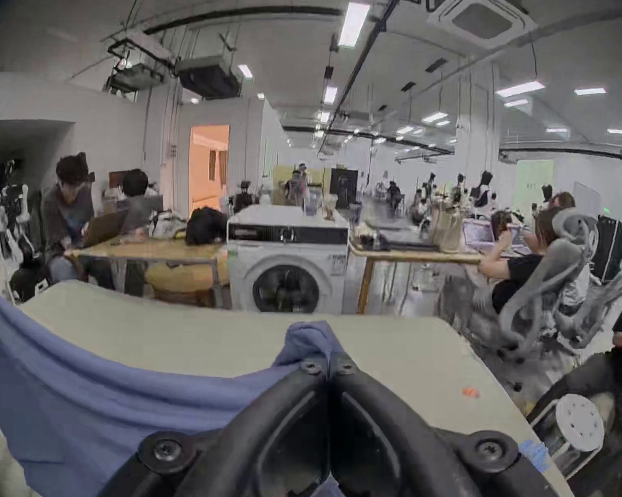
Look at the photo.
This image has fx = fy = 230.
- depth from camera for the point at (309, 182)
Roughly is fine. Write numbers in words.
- Five hundred seventy-five centimetres
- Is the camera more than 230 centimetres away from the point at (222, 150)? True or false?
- True
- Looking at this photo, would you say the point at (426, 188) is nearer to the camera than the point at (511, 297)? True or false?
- False
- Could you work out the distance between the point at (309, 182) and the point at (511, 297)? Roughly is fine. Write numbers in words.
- Five hundred thirty-eight centimetres
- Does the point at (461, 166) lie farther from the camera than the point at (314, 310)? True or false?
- True
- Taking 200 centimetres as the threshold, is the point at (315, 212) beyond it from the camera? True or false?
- False
